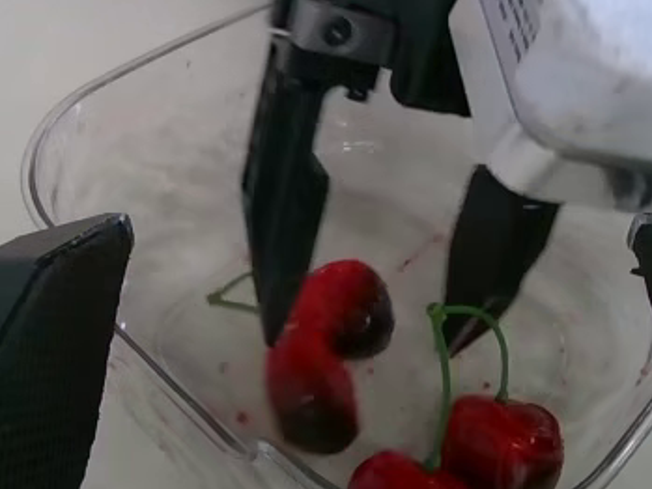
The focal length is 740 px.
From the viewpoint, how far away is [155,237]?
24.7 centimetres

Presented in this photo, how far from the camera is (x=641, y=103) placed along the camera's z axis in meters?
0.087

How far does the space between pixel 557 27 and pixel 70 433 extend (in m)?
0.073

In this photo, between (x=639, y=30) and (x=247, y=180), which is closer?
(x=639, y=30)

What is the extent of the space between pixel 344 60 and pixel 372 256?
11.3 centimetres

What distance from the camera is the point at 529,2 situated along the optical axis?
0.096m

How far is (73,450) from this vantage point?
7.9 cm

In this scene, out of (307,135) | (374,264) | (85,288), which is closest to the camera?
(85,288)

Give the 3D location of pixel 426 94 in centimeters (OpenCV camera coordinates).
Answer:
(2.0, -3.0, 14.4)

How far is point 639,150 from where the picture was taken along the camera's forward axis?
0.304 feet

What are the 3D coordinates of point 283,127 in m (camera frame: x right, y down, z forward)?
(-0.009, -0.026, 0.160)

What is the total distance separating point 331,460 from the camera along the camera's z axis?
8.03 inches

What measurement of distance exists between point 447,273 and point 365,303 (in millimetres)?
25

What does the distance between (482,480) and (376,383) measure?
0.046 metres

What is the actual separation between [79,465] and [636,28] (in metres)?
0.082

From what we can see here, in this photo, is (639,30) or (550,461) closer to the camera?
(639,30)

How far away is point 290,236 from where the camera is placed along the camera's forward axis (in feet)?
0.598

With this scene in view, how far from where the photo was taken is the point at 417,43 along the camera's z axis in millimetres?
139

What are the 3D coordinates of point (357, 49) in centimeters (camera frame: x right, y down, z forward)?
(0.6, -3.8, 14.1)

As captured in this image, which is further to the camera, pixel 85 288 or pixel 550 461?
pixel 550 461

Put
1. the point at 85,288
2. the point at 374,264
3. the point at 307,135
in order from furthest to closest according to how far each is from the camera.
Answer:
the point at 374,264 > the point at 307,135 > the point at 85,288

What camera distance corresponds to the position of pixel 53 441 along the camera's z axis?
7.4cm
